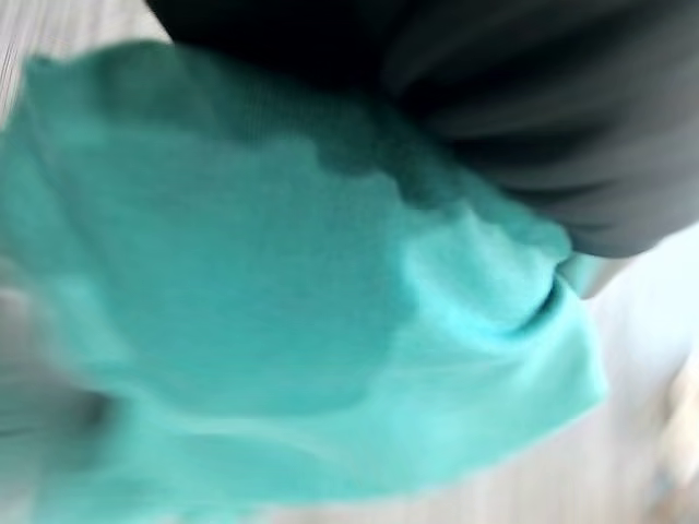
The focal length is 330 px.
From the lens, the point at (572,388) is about 11.5 centimetres away.
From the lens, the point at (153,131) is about 7.2 centimetres away.
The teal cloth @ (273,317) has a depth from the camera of 8.2 centimetres.
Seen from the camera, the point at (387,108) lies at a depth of 7.2 centimetres.
